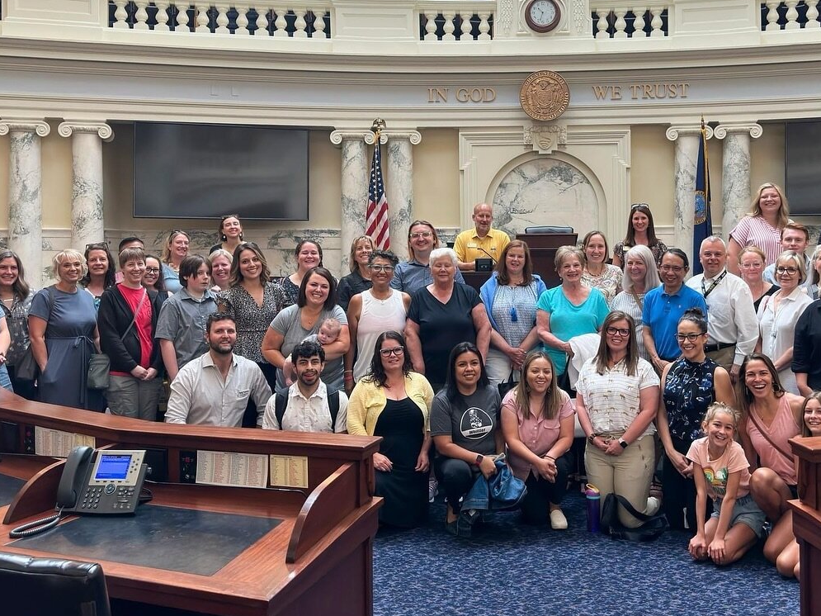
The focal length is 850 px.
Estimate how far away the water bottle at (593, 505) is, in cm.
473.4
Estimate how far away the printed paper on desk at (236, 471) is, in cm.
292.8
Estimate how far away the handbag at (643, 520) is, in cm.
466.0
